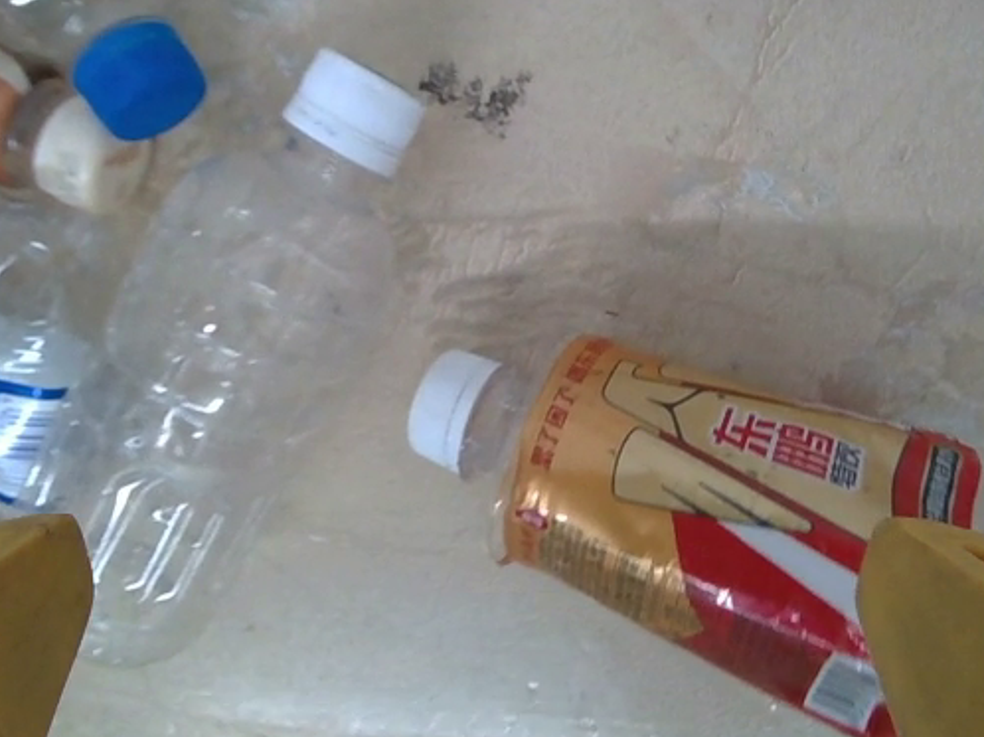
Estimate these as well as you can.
| the white cap @ (346,107) depth from viewpoint | 18.1 centimetres |
| estimated width of the white cap @ (346,107) | 2.8 centimetres |
